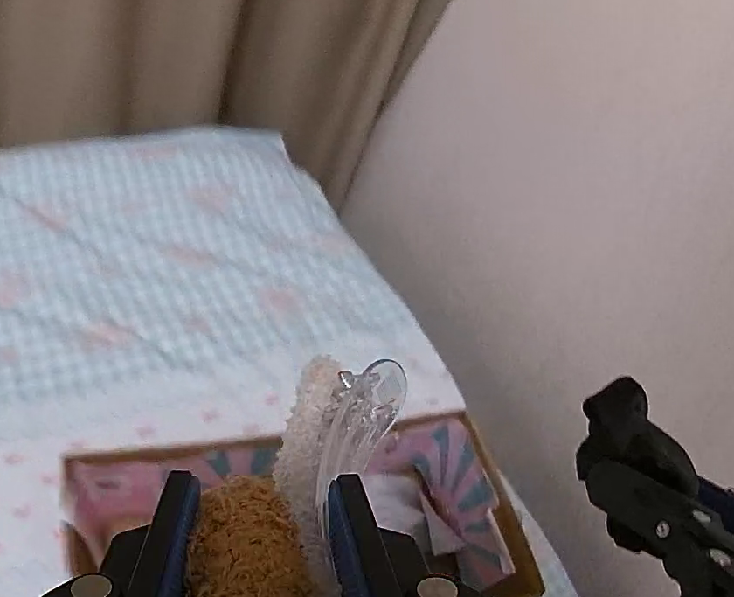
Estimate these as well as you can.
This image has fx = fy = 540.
| pixel (660, 72) distance to camera | 0.47 m |
| pixel (624, 480) camera distance | 0.15 m |
| closer: pixel (68, 178) or pixel (326, 113) | pixel (68, 178) |
| range to pixel (640, 511) | 0.14 m |
| distance camera to pixel (547, 214) | 0.63 m |
